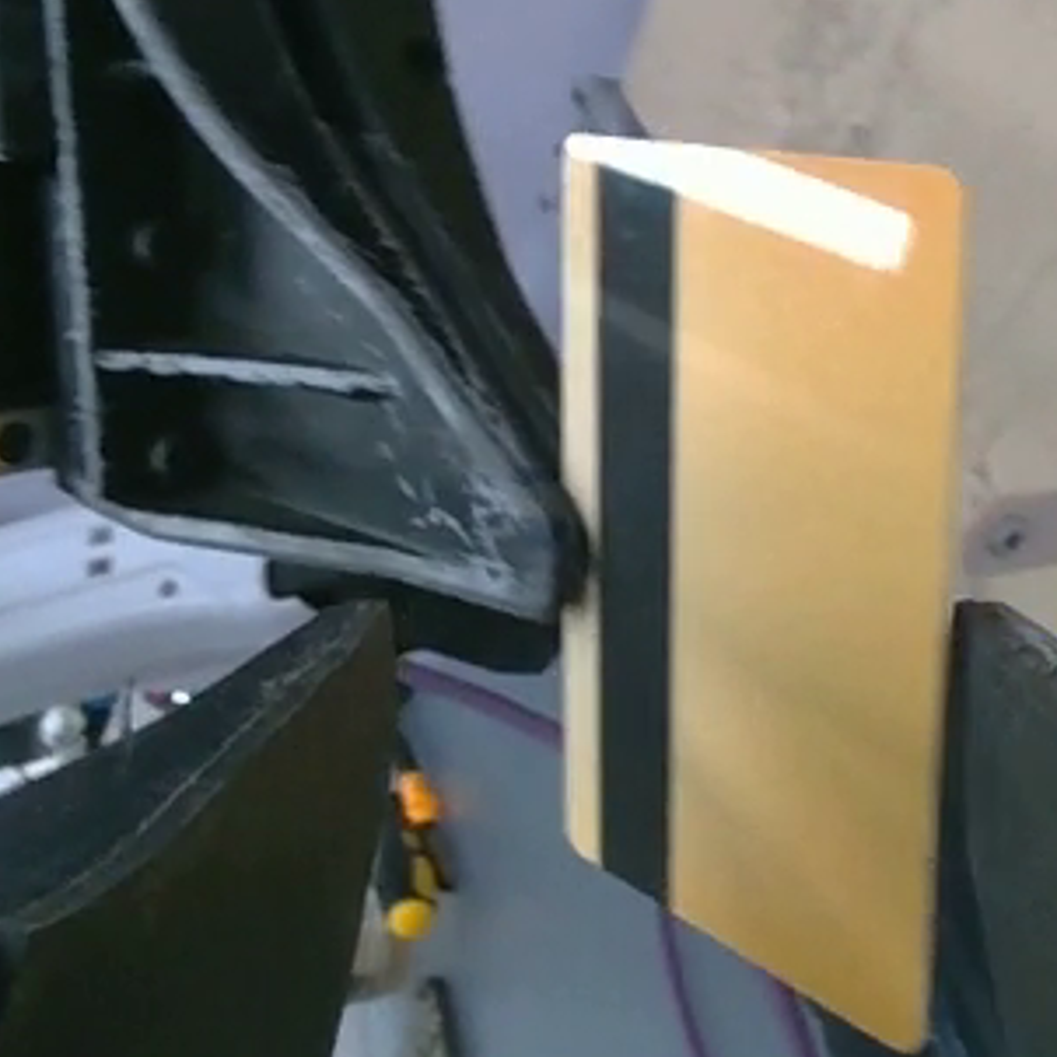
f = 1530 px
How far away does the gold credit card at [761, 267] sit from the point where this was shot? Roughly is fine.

15 cm.

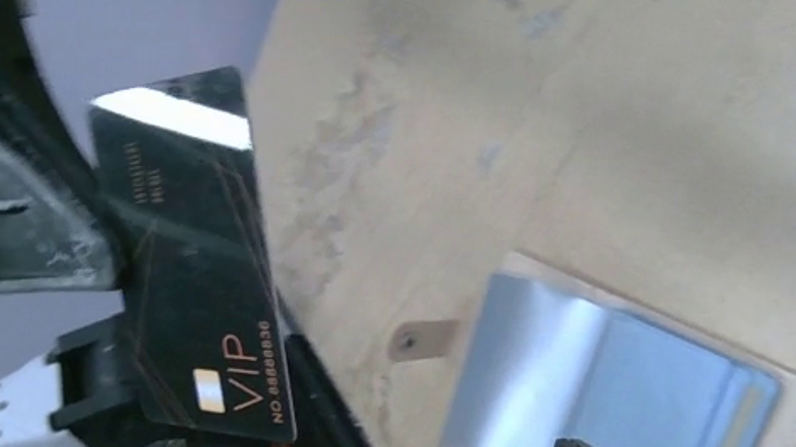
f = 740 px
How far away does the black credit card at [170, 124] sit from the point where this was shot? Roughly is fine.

17 cm.

